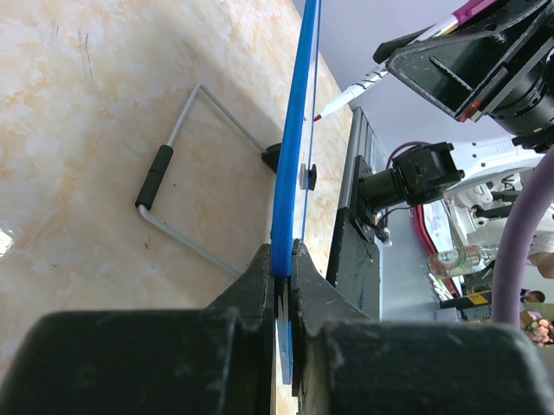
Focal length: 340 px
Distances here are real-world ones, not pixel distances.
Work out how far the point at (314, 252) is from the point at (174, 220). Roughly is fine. 8 in.
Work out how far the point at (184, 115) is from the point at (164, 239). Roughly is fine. 4 in.
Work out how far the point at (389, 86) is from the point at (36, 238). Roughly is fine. 31 in.
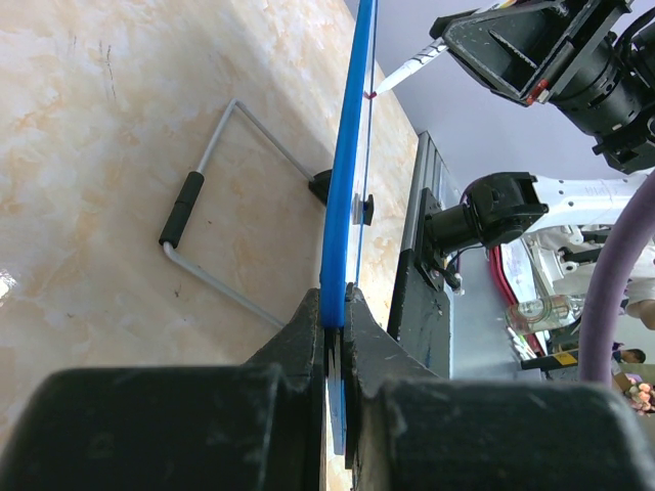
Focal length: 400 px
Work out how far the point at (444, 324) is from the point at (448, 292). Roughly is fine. 3 in.
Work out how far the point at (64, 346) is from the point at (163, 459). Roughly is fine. 7 in.
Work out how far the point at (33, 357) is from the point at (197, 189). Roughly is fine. 5 in.
